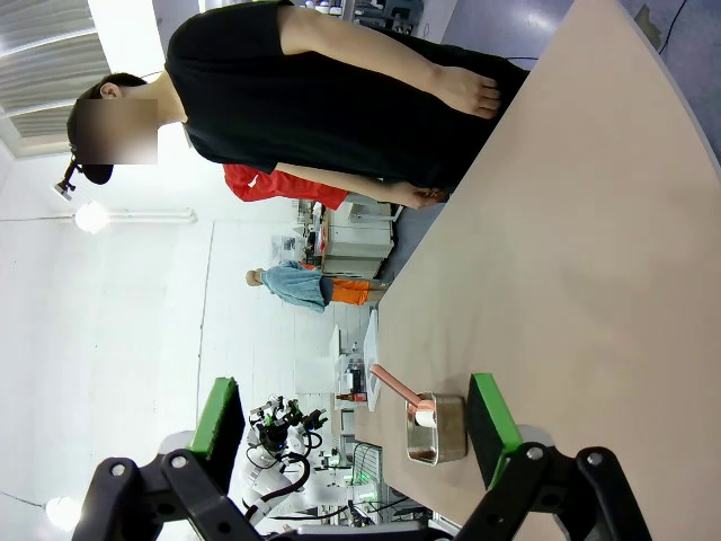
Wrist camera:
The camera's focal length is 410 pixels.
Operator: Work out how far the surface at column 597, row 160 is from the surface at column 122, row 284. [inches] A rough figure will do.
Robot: Just about 202 in.
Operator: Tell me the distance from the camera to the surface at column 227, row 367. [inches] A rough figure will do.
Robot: Around 179 in.
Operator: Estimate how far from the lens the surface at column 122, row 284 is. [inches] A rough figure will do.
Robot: About 173 in from the camera.
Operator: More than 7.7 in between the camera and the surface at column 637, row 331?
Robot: Yep
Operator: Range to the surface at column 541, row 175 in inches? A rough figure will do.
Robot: Its depth is about 18 in.
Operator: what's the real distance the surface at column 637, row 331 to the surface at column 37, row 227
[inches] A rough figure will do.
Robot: roughly 232 in
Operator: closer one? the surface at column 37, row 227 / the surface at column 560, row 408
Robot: The surface at column 560, row 408, by the look of it.
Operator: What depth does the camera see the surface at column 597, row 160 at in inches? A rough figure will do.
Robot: 14 in.
